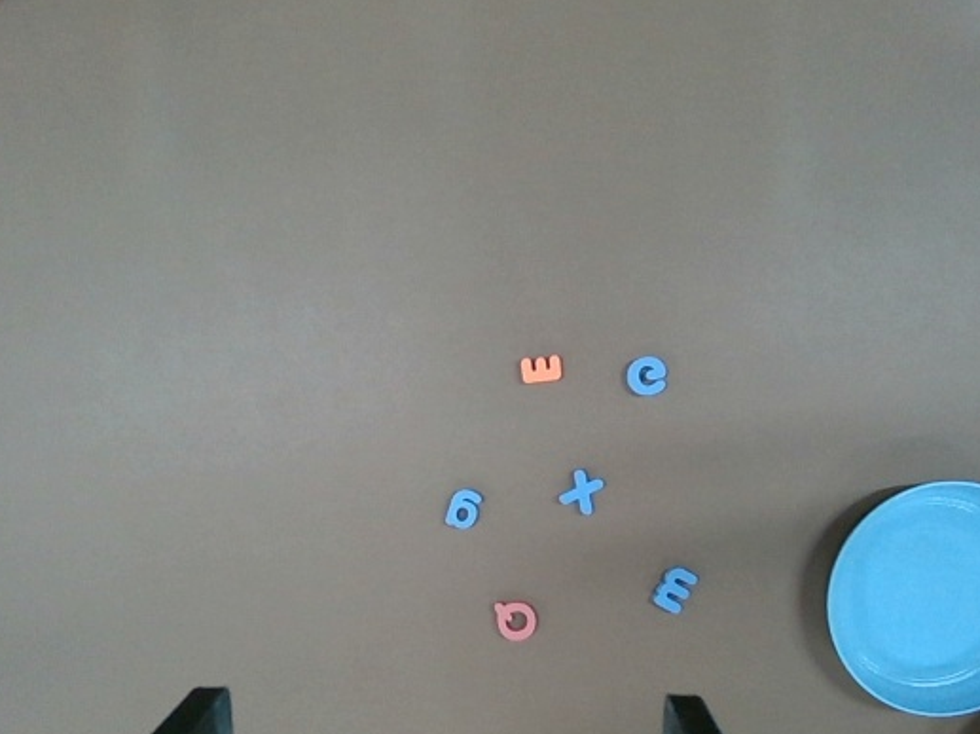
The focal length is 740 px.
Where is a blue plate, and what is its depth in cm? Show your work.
Pixel: (946, 600)
Opposite edges: (946, 482), (946, 714)
Size in the image = 714 − 482 = 232 px
Actual size ≈ 19.6 cm
Distance from the camera = focal length × actual size / size in the image = 740 × 19.6 / 232 = 62.5 cm
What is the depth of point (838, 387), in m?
0.61
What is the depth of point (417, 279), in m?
0.60
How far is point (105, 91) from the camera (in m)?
0.59
